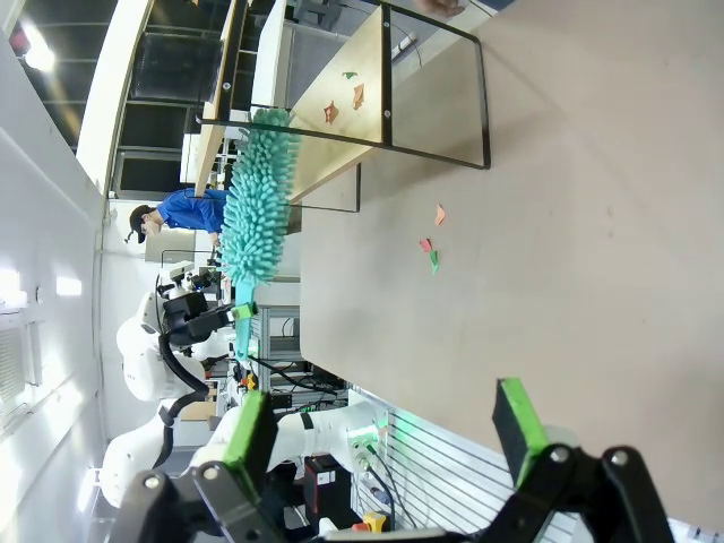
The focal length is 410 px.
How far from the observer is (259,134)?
581mm

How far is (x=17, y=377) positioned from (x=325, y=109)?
3332 mm

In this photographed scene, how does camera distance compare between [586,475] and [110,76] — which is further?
[110,76]

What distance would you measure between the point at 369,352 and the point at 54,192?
3897 mm

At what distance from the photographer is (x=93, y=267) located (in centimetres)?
450.0

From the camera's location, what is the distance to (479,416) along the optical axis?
50.4cm

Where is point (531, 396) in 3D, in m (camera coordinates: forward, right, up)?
(0.424, 0.192, -0.134)

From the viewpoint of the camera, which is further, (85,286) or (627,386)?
(85,286)

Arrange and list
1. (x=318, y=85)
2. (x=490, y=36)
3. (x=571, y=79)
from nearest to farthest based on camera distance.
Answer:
(x=571, y=79), (x=490, y=36), (x=318, y=85)

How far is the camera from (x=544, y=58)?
399 mm

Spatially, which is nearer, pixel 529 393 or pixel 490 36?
pixel 529 393

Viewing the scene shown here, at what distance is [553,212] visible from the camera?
1.327 feet

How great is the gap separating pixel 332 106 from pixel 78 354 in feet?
15.640

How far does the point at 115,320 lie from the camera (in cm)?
480.2

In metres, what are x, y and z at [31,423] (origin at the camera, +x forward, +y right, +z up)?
(2.420, -2.773, -1.211)

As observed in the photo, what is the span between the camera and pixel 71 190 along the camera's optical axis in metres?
3.531

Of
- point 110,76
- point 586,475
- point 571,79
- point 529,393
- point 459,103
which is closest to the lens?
point 586,475

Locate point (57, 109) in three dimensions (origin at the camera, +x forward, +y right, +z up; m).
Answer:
(3.692, -3.785, 2.100)

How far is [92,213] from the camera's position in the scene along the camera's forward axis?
14.190ft

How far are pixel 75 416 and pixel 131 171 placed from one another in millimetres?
3258

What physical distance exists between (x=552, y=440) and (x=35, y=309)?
3.966 metres

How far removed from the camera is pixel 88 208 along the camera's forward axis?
4167 millimetres

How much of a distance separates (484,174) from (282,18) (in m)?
1.922
